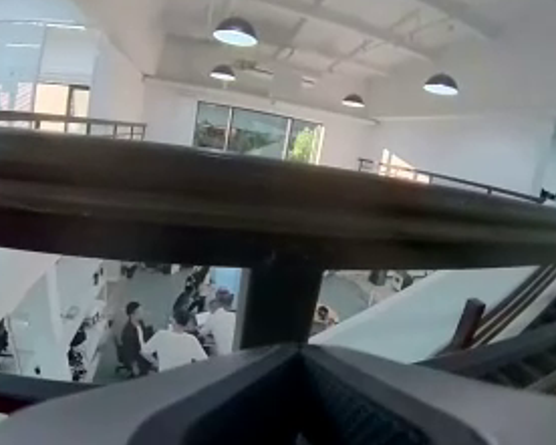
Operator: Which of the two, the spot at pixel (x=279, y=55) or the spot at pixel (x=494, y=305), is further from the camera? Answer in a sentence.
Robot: The spot at pixel (x=279, y=55) is the farther one.
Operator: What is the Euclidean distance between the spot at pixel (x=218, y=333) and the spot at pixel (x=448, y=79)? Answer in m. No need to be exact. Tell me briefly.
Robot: Somewhere around 4.5 metres.
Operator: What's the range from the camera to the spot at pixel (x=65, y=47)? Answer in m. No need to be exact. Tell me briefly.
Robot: Close to 3.6 metres.
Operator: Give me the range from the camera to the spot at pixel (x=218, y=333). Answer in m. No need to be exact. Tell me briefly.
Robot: About 3.8 metres.
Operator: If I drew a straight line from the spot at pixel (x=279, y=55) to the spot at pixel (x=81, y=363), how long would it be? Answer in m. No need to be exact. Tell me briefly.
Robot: Approximately 6.5 metres.
